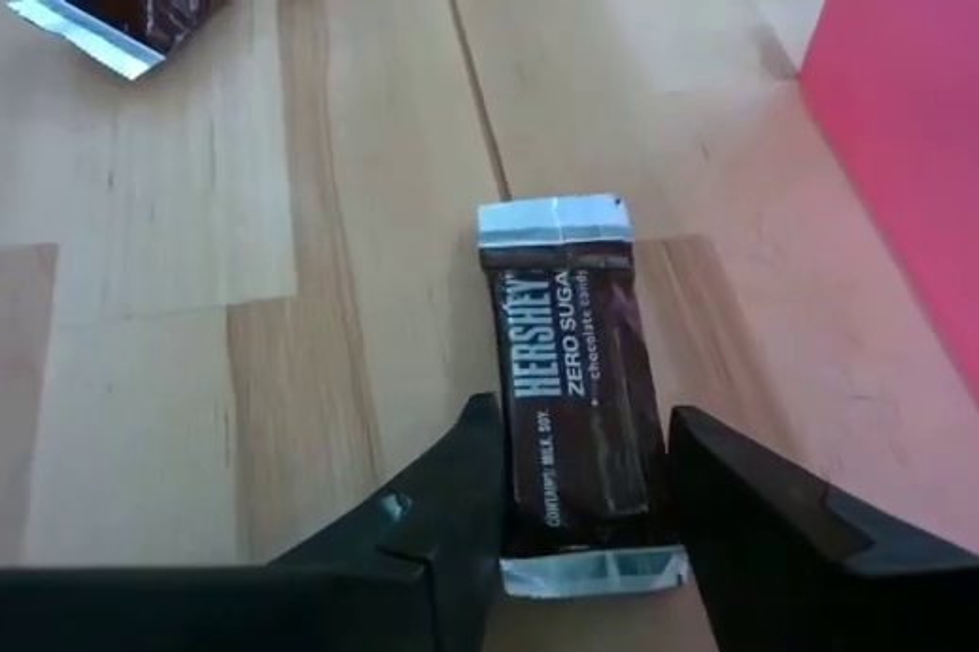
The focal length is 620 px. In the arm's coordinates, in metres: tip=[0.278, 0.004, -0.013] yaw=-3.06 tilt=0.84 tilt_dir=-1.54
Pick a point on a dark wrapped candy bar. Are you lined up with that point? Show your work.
Dark wrapped candy bar: at (573, 409)
Where the gripper would land, going straight down: (599, 438)
Offset right in the picture ≈ -0.005 m
Offset up in the picture ≈ 0.003 m
Picture right, in the arm's axes = (cos(yaw), sin(yaw)) = (cos(-3.06), sin(-3.06)) = (-0.997, -0.082)
Picture up, in the arm's axes = (-sin(yaw), cos(yaw)) = (0.082, -0.997)
Move = offset right × picture right + offset up × picture up = -0.005 × (-0.997, -0.082) + 0.003 × (0.082, -0.997) = (0.005, -0.003) m
Target = tip + move = (0.278, 0.004) + (0.005, -0.003) = (0.283, 0.001) m
Length of the move = √(0.005² + (-0.003)²) = 0.006 m
Lined up (within 0.02 m)? 0.006 < 0.02, so yes
